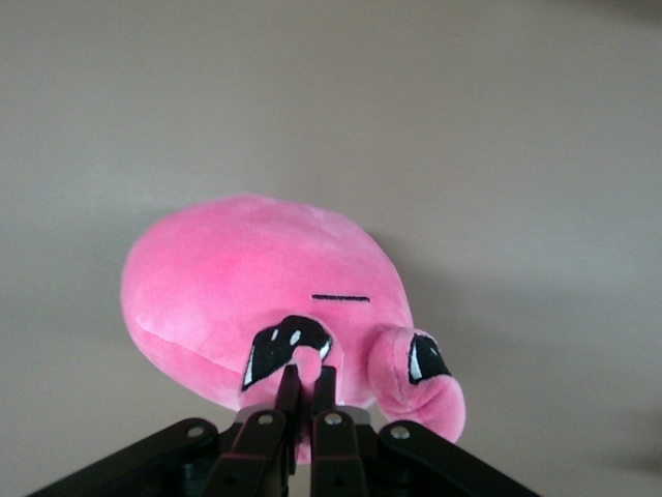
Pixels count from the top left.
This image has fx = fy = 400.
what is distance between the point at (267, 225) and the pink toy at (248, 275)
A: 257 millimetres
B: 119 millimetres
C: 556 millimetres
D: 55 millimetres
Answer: D
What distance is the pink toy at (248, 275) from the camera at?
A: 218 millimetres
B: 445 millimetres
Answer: A
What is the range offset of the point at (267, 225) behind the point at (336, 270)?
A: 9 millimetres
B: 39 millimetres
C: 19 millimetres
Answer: B
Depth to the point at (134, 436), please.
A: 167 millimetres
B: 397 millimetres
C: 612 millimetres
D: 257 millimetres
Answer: B
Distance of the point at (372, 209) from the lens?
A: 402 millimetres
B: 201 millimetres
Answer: A
